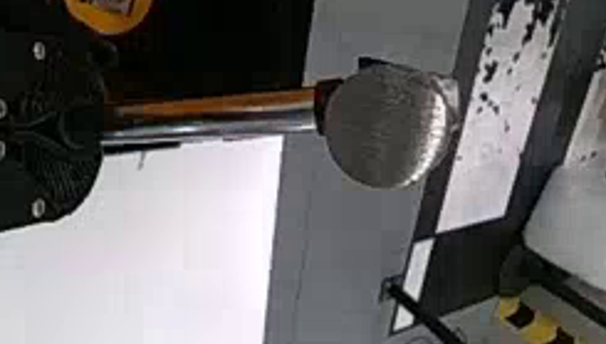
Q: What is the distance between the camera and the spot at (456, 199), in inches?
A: 81.6
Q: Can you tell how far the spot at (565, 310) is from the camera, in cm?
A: 250.1
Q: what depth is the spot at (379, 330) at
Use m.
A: 2.173
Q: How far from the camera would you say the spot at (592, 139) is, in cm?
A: 246.0
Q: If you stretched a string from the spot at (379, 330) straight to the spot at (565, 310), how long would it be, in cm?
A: 92.6
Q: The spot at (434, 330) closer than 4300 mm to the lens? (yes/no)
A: yes
